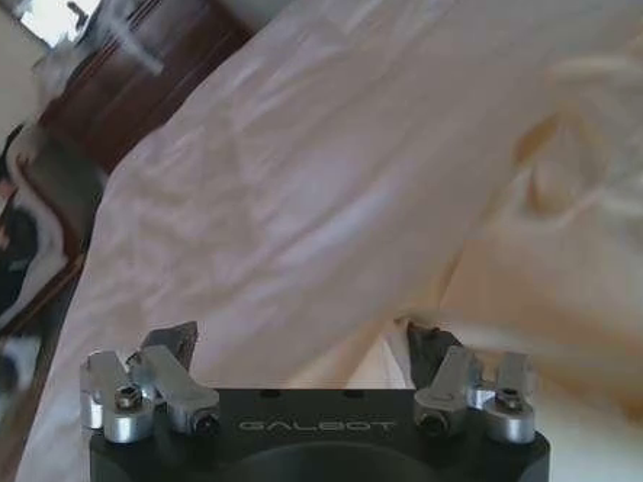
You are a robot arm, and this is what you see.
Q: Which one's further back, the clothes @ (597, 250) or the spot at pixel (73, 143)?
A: the spot at pixel (73, 143)
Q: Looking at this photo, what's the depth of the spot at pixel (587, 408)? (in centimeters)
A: around 31.6 centimeters
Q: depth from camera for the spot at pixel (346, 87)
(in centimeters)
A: around 83.5 centimeters
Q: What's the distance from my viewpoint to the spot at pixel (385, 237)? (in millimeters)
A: around 551 millimeters
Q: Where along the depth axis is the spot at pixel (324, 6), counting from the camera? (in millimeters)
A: around 1268 millimeters
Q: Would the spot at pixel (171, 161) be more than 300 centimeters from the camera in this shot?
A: no
